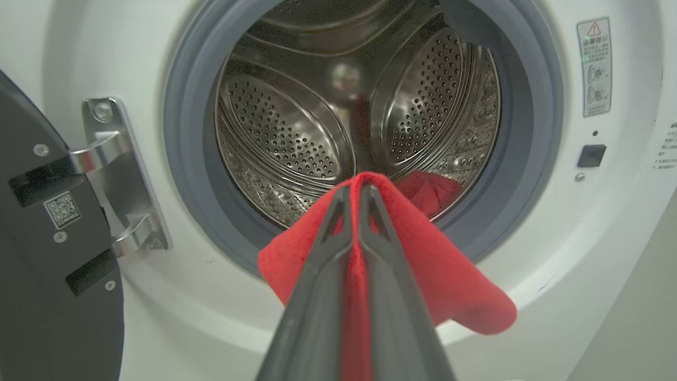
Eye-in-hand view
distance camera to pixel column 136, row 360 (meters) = 0.371
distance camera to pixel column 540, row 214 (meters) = 0.311
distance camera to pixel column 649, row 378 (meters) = 0.528
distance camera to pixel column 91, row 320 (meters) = 0.241
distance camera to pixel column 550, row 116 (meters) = 0.251
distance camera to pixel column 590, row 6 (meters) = 0.208
